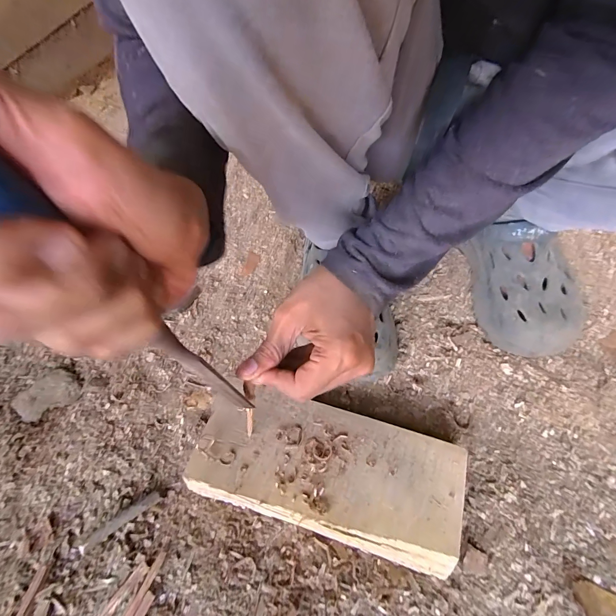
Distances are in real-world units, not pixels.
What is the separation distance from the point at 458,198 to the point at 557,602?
34.6 centimetres

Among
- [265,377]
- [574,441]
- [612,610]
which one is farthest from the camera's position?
[574,441]

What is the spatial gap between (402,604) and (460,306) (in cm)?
32.0

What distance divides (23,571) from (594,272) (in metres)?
0.756

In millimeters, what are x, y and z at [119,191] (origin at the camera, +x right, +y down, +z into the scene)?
(-70, -43, 124)

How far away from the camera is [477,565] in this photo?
295 millimetres

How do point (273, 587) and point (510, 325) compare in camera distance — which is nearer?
point (273, 587)

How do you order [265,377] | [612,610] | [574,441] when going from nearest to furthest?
[265,377]
[612,610]
[574,441]

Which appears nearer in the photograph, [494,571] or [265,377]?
[265,377]

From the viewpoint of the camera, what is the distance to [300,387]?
0.236 m

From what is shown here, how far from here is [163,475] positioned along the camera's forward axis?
0.361 meters

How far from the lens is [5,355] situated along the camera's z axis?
0.483 m

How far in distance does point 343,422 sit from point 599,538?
256 millimetres

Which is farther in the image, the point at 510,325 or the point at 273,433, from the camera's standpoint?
the point at 510,325

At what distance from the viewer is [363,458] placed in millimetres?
321

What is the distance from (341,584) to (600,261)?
0.532 metres

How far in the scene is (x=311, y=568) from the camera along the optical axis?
299 millimetres

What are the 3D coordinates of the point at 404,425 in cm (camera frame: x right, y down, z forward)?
(10.7, 13.0, 37.1)

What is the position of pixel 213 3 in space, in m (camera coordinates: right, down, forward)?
(-0.034, -0.110, 0.120)

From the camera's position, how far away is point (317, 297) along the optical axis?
253mm

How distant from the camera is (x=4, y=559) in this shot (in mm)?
325

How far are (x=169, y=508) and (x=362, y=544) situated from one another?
194mm

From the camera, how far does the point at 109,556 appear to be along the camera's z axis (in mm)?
315
